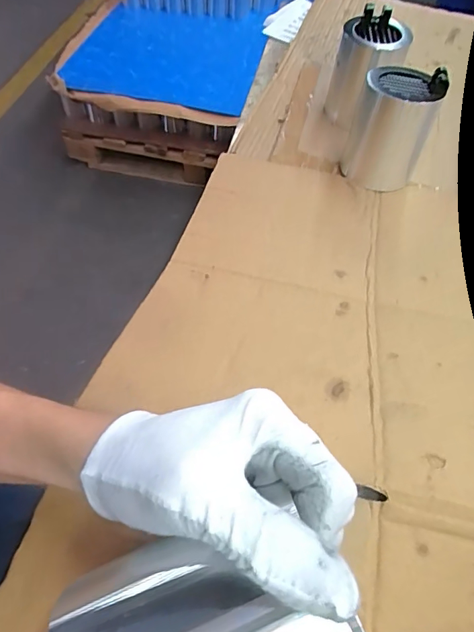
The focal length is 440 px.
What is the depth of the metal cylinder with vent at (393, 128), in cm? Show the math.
Opposite edges: (412, 68), (373, 191)
True span ≈ 15.2 cm
Apparent span = √((412 − 373)² + (191 − 68)²) = 129 px
Distance = focal length × true span ÷ apparent span = 440 × 15.2 ÷ 129 = 51.8 cm
